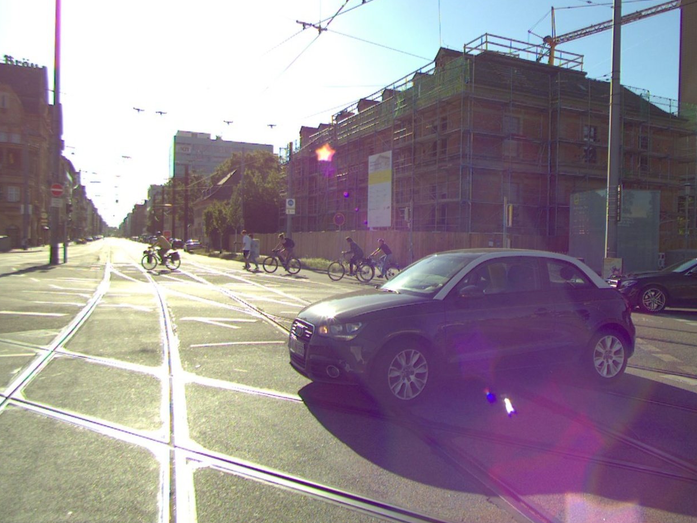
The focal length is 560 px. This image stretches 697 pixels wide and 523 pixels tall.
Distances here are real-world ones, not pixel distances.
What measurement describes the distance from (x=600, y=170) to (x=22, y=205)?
59.1 m

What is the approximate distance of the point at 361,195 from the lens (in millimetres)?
48880

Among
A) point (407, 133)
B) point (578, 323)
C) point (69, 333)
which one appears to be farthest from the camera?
point (407, 133)

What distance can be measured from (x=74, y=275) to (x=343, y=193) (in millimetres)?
32681

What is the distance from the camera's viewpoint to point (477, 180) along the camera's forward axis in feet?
112

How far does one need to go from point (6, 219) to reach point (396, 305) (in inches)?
3109

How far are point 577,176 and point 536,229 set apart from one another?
4404 mm

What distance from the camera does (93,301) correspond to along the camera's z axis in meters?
12.8

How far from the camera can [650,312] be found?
12.5m

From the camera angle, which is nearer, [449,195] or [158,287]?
[158,287]

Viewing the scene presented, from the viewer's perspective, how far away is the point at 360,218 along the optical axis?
51351 millimetres

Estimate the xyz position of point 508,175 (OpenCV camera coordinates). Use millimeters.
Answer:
(10178, -5245, 34915)

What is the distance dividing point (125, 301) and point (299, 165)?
53.3 m

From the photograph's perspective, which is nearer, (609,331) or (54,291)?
(609,331)

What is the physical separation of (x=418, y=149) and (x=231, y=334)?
32.1 m

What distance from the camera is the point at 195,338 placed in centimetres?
826

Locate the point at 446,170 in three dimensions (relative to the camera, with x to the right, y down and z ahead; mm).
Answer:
(6300, -5589, 35416)

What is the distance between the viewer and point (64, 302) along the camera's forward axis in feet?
39.8

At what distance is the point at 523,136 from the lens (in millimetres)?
34585

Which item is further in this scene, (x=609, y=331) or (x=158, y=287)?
(x=158, y=287)

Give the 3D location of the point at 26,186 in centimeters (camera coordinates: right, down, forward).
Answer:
(-4022, -912, 7341)

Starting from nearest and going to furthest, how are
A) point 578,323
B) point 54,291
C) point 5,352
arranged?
point 578,323
point 5,352
point 54,291

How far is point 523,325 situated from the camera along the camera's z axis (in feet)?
18.2
